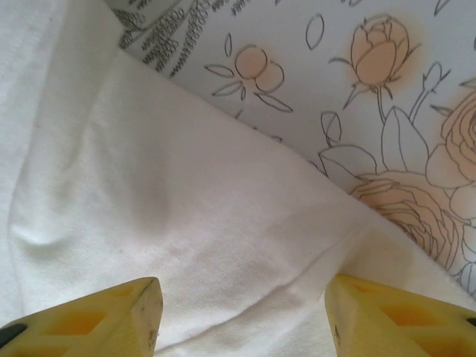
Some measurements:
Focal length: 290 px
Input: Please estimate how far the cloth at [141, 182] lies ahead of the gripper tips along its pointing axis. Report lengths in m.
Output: around 0.030m
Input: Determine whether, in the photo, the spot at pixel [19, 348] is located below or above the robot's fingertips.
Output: below
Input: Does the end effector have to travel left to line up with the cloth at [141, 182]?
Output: yes
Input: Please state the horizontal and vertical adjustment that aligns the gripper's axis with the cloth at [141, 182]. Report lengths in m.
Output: left: 0.038m, then up: 0.024m
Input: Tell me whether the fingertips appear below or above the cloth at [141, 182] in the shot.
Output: below
